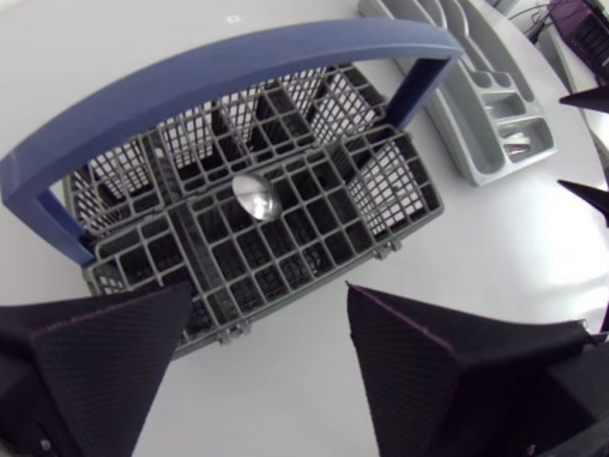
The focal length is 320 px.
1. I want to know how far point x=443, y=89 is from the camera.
It's about 40.9 centimeters away.
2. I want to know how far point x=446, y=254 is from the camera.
It's about 33.9 centimeters away.
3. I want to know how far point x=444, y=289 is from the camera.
It's about 32.7 centimeters away.
